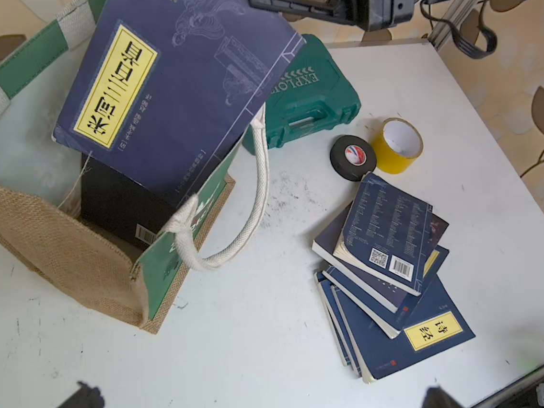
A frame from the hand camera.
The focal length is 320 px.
Q: Is the dark book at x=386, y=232 narrow enough to grasp if the fingers open to 20 cm? (Y/N)
A: Y.
Q: Picture-wise, does getting the dark book to the yellow tape roll require moving it down or up?
A: Up.
